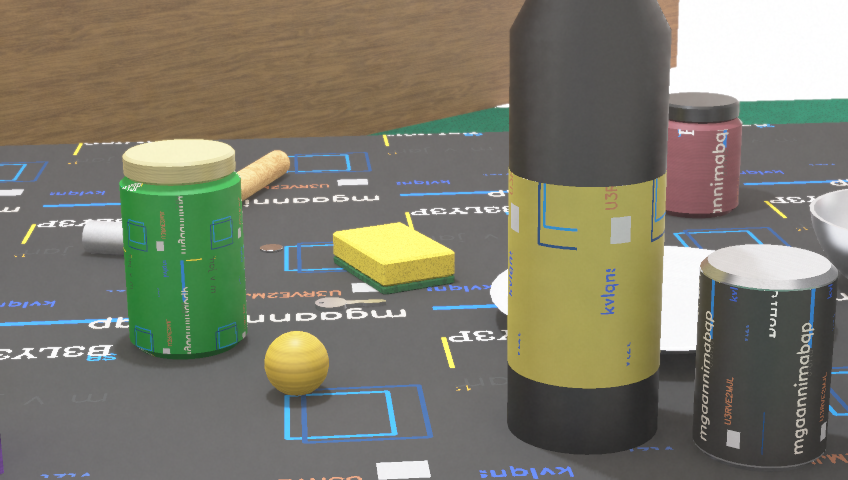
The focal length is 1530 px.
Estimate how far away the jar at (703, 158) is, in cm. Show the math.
Actual span ≈ 11.1 cm
Edges: (702, 217), (706, 92)
Apparent span = √((706 − 702)² + (217 − 92)²) = 125 px
Depth = focal length × actual span / apparent span = 1530 × 11.1 / 125 = 135.9 cm
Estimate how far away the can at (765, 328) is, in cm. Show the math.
Actual span ≈ 12.5 cm
Edges: (760, 471), (769, 245)
Apparent span = √((769 − 760)² + (471 − 245)²) = 226 px
Depth = focal length × actual span / apparent span = 1530 × 12.5 / 226 = 84.6 cm
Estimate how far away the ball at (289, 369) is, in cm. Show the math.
Actual span ≈ 3.8 cm
Edges: (274, 386), (318, 341)
Apparent span = √((318 − 274)² + (386 − 341)²) = 63 px
Depth = focal length × actual span / apparent span = 1530 × 3.8 / 63 = 92.3 cm
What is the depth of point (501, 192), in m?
1.42
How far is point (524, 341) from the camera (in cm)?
85.7
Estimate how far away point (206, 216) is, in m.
0.98
